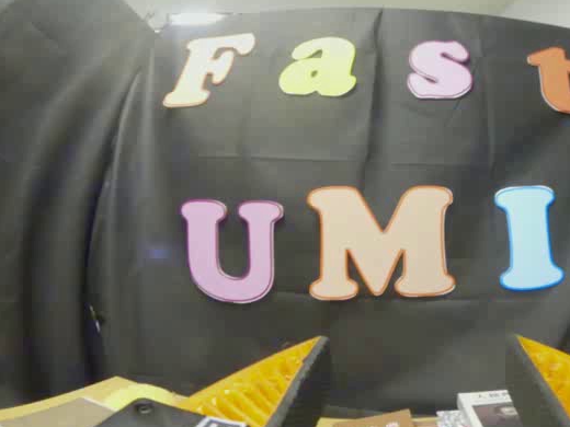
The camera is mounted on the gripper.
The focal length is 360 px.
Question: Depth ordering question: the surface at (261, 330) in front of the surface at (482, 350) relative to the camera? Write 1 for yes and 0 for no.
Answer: 0

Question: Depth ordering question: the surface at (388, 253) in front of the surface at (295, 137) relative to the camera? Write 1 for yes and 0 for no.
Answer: 1

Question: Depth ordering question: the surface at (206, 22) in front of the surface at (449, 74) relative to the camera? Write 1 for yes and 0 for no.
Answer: 0

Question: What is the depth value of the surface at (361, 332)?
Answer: In camera coordinates, the surface at (361, 332) has a depth of 34.5 inches.

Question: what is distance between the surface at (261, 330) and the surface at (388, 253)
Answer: The distance from the surface at (261, 330) to the surface at (388, 253) is 17.1 inches.

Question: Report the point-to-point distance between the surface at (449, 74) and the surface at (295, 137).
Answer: Going straight from the surface at (449, 74) to the surface at (295, 137) covers 19.2 inches.

